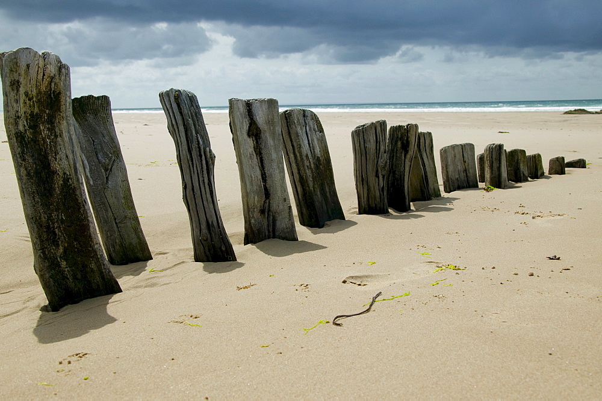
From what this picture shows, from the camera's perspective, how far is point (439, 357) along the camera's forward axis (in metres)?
2.11

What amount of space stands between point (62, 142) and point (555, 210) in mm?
4630

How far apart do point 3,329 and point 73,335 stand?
0.56m

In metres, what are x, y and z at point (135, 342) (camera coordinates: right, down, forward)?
(-0.85, 0.73, 2.46)

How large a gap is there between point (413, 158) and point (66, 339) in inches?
189

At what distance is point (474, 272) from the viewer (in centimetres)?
317

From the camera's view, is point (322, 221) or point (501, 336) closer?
point (501, 336)

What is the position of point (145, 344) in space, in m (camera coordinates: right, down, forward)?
(-0.79, 0.73, 2.43)

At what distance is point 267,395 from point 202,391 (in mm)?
279

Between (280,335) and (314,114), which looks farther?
(314,114)

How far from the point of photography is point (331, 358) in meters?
2.17

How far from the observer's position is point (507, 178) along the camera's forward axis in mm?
7031

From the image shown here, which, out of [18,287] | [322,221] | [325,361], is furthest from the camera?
[322,221]

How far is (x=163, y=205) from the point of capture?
6527 mm

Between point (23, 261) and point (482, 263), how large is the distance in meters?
3.98

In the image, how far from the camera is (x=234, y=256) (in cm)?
409

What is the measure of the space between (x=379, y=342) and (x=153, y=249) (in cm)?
310

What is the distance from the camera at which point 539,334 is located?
7.30ft

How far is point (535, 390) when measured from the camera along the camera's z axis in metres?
1.85

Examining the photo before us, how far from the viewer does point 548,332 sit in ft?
7.36

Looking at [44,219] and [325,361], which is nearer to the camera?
[325,361]

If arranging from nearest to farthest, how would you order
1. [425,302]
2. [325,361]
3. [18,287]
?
[325,361] → [425,302] → [18,287]

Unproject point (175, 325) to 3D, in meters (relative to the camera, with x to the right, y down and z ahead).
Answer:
(-0.69, 0.69, 2.66)
